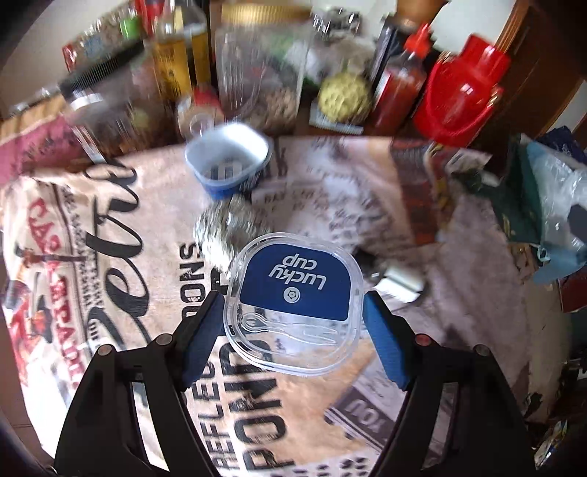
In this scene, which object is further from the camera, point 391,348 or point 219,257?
point 219,257

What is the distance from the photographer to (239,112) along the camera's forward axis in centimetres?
22.7

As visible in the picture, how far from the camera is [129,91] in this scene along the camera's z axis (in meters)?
0.13

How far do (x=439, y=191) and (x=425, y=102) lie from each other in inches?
4.89

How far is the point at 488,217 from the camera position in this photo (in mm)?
243

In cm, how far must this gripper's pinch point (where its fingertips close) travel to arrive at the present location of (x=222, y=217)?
7.1

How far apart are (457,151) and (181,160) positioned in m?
0.35

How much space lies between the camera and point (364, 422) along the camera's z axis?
0.13 metres

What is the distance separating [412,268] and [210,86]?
302 mm

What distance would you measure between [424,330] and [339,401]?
101 mm

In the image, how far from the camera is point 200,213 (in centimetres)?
19.6

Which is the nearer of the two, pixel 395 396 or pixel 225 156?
pixel 395 396

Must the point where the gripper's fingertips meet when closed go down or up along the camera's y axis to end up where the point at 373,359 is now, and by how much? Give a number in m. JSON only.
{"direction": "down", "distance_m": 0.067}

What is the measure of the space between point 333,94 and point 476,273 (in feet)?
0.91

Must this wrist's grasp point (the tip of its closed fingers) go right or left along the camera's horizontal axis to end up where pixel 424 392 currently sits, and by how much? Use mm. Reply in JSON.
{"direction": "right", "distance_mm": 39}

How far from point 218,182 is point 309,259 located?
10.1 centimetres

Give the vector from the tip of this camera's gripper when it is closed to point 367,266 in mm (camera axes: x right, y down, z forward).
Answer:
(58, -11, 41)

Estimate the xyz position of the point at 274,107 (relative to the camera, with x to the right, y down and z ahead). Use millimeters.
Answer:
(-23, -151, 234)

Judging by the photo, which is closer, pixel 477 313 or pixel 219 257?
pixel 219 257

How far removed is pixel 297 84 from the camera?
0.683 ft

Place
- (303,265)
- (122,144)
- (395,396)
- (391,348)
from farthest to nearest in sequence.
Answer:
1. (122,144)
2. (395,396)
3. (303,265)
4. (391,348)

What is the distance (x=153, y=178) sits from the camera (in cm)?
19.7

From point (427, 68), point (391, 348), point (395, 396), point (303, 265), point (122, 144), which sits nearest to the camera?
point (391, 348)

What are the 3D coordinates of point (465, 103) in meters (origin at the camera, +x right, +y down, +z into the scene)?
(0.216, -0.167, 0.184)

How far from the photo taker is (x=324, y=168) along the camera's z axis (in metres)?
0.23

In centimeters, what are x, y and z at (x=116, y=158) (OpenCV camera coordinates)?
(-17.8, -7.8, 16.4)

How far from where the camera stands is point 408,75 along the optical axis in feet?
0.68
